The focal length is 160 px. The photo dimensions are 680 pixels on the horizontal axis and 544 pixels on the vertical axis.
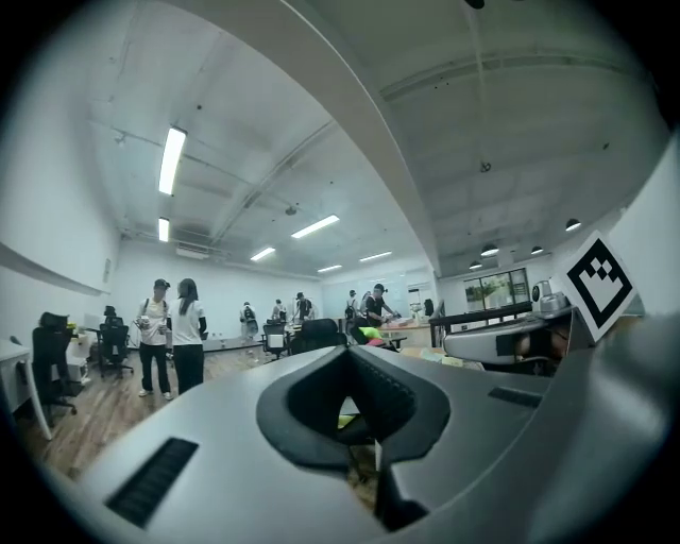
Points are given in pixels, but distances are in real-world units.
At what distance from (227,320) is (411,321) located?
17.254 feet

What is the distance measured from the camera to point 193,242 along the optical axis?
362.5 cm

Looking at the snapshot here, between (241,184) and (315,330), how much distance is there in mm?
2952

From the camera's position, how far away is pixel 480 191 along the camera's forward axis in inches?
126.09

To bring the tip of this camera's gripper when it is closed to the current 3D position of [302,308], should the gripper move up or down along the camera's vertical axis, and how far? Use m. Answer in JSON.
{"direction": "down", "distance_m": 1.202}

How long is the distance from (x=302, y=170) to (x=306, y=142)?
859 mm

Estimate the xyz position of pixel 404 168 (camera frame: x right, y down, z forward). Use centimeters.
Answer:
(48.3, -78.2, 109.3)

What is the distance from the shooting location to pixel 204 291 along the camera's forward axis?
3.992 m

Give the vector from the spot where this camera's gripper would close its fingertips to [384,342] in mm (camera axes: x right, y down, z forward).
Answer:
(583, 1011, 2012)

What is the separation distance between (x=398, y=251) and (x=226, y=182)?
5968mm

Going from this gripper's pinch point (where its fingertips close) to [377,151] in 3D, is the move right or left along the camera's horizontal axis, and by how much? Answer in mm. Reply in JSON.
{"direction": "right", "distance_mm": 228}

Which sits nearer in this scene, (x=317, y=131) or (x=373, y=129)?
(x=373, y=129)

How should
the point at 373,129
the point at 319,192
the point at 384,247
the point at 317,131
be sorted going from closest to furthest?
the point at 373,129 < the point at 317,131 < the point at 319,192 < the point at 384,247

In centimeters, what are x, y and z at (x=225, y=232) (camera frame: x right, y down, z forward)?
(-321.0, -98.9, 378.9)

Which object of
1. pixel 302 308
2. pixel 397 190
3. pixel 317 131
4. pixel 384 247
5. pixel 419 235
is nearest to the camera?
pixel 397 190

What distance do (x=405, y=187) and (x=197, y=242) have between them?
5.424 meters

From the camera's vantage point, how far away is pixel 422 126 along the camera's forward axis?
1.846 metres

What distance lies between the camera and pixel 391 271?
20.644ft

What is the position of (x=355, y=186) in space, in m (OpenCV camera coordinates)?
(0.281, -1.791, 3.283)

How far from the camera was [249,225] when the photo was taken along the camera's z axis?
426.3cm

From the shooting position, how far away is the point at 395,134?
2030 mm

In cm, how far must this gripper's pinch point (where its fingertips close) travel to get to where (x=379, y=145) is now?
117.5

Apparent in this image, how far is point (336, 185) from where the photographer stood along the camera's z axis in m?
3.220

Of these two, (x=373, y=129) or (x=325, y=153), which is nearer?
(x=373, y=129)

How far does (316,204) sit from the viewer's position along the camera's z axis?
12.548 feet

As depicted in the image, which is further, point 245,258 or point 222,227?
point 245,258

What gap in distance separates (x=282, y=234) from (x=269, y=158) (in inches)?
123.59
